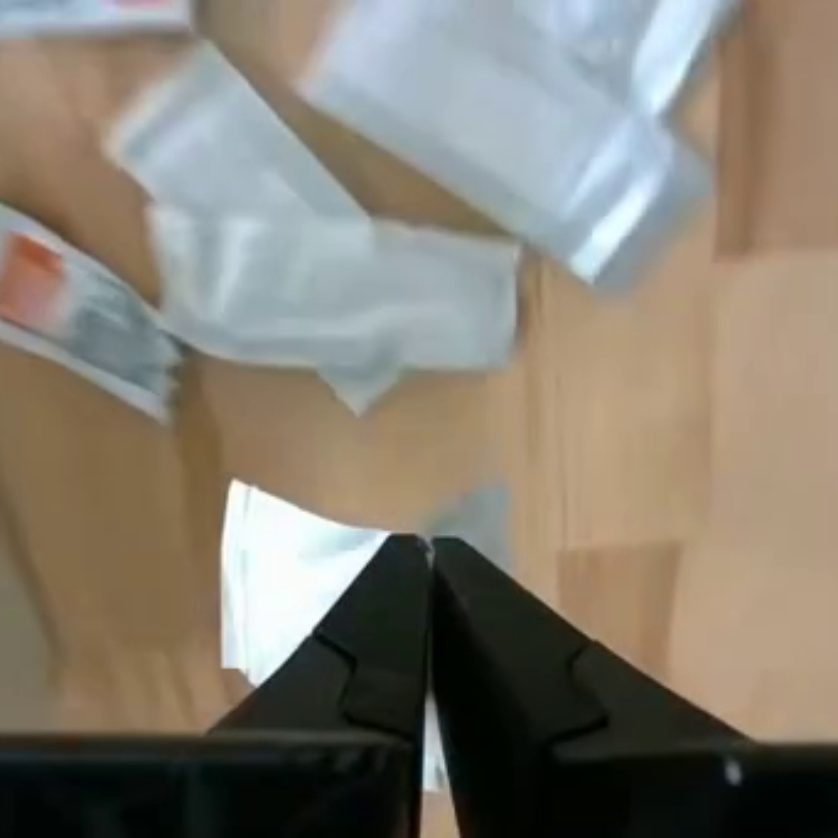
(1) How far should the jaws open to grab the long white packet located at (298, 293) (centimeters)? Round it. Tell me briefly.
Solution: I'd put it at 3 centimetres.
(2) Depth to the long white packet located at (298, 293), please. Use centimeters. Round it. Tell me briefly.
Solution: Depth: 18 centimetres.
(3) Please tell me how long the long white packet located at (298, 293) is. Use centimeters. Round it. Tell me briefly.
Solution: Approximately 8 centimetres.
